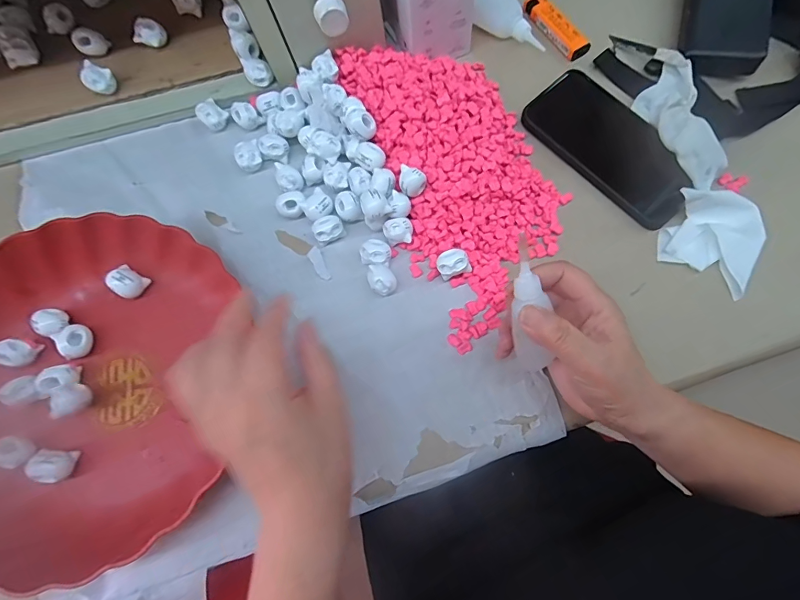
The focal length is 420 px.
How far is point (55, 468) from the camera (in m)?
0.286
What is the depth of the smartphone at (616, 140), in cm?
37.7
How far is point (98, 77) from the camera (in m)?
0.365
